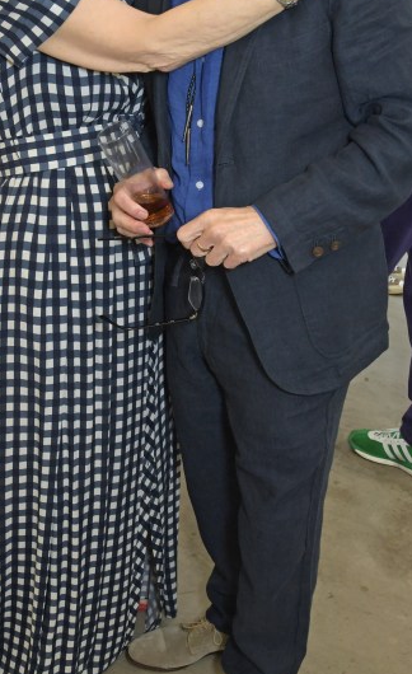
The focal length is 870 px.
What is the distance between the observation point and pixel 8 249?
1.50 m

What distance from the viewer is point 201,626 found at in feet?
6.56

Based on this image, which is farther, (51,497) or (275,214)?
(51,497)

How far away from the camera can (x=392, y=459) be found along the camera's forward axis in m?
2.74

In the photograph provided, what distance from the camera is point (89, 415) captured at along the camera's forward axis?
160cm

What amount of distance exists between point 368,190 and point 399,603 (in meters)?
1.28

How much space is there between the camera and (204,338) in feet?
4.90

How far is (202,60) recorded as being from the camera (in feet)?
4.37

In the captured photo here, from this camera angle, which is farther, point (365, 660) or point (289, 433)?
point (365, 660)

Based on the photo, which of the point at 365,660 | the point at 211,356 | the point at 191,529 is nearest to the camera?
the point at 211,356

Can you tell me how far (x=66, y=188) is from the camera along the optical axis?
1.47 m

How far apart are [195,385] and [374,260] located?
0.40m

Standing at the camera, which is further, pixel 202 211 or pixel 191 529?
pixel 191 529

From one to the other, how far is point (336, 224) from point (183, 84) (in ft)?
1.14

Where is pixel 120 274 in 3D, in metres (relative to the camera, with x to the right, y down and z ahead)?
(-0.15, -0.11, 1.55)

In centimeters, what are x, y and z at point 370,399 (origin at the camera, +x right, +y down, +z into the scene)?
(58, 22, 316)

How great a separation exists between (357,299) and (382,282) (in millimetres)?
72

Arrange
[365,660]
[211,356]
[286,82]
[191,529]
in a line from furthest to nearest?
[191,529] → [365,660] → [211,356] → [286,82]

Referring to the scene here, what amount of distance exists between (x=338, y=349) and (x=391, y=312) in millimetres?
2554

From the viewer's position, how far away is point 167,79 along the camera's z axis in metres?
1.40

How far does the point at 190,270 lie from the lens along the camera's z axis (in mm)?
1490

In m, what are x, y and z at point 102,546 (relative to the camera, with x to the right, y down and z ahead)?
(-0.20, 0.40, 1.73)

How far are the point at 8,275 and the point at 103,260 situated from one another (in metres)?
0.17
